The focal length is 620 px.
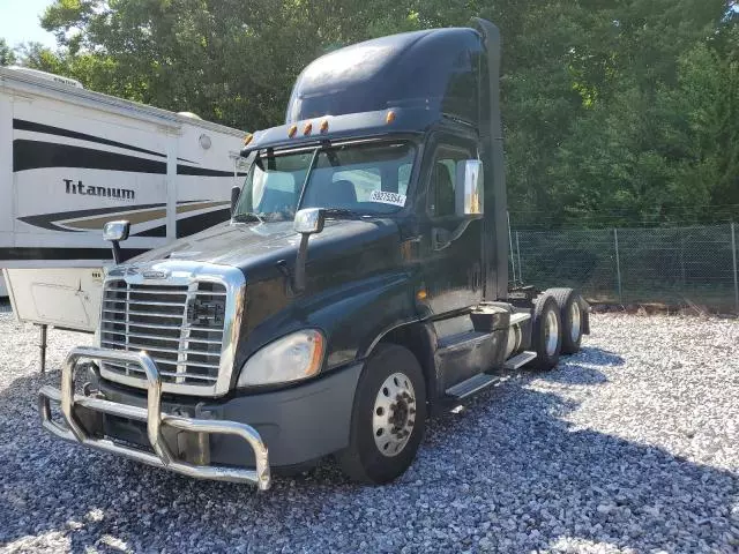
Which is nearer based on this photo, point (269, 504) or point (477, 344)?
point (269, 504)

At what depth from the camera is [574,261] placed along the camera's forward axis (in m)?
15.3

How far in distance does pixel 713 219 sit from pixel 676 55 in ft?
17.8

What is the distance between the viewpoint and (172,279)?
3.90 metres

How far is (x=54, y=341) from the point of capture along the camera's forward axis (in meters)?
11.1

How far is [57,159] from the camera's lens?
717cm

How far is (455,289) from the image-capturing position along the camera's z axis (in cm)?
538

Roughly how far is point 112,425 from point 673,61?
60.7 ft

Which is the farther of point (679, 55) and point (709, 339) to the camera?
point (679, 55)

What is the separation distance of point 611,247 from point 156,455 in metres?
13.3

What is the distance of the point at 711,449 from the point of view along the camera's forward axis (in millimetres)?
4949

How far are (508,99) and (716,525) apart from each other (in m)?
16.7

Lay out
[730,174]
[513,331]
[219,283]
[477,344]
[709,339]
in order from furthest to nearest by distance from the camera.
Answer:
[730,174] → [709,339] → [513,331] → [477,344] → [219,283]

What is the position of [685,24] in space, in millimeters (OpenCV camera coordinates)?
(8759, -6998, 17141)

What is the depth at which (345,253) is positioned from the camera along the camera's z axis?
4.26 m

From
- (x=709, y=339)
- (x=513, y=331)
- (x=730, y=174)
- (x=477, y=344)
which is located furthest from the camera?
(x=730, y=174)

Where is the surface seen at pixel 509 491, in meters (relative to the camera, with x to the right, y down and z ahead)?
(0.97, 1.48, 4.26)

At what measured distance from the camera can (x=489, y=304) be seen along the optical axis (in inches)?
246

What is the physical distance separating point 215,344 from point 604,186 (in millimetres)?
14971

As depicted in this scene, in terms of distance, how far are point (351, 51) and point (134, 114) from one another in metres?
3.48

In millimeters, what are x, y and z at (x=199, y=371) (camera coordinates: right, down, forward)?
(-1041, 575, 3777)

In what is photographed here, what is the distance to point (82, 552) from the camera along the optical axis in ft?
12.1

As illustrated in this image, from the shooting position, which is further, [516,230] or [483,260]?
[516,230]
